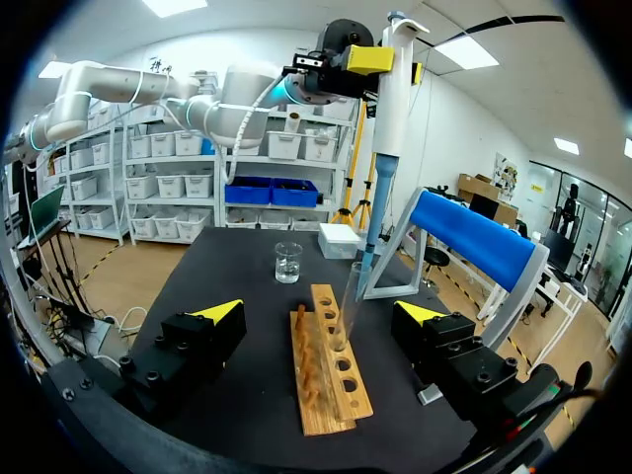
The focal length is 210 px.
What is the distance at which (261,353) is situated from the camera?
29.4 centimetres

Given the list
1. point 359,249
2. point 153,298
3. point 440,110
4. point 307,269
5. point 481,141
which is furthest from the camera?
point 481,141

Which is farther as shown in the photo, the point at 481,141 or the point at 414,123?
the point at 481,141

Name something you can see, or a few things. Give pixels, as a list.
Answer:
- pipette (387, 89)

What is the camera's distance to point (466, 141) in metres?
2.556

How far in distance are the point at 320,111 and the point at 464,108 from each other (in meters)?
2.545

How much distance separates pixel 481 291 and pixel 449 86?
9.656 feet

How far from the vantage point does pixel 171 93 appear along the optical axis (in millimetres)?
387

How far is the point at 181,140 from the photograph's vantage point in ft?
4.650

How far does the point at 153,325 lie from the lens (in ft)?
0.884

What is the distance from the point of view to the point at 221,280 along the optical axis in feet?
1.466

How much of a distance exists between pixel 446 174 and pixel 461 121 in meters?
0.956

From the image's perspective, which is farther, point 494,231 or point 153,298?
point 153,298

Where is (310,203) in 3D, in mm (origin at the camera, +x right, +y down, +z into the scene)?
(-90, -250, 1891)

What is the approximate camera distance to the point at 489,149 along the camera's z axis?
2692 mm

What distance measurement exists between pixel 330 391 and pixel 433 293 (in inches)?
15.77

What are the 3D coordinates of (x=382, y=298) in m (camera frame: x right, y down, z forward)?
(0.150, 0.163, 0.470)

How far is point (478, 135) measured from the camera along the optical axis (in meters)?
2.550
